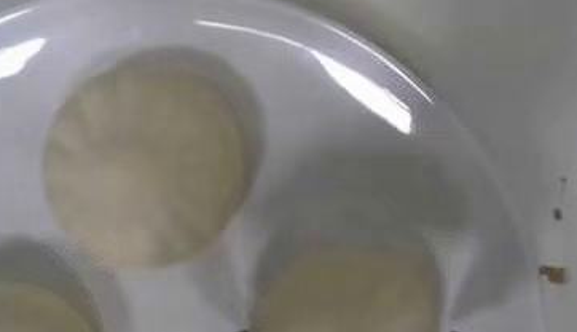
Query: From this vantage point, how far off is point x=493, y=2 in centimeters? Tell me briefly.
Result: Point x=493, y=2 sits about 25.4cm away.
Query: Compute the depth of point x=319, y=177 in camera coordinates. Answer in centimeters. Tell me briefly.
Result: Looks like 23.3cm.
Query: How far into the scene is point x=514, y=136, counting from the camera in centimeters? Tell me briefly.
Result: The camera is 24.6cm from point x=514, y=136.
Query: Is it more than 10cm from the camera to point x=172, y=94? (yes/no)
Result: yes
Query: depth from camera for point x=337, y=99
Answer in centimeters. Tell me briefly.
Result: 22.8cm or so.
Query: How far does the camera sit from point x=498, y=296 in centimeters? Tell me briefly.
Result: Approximately 22.7cm.
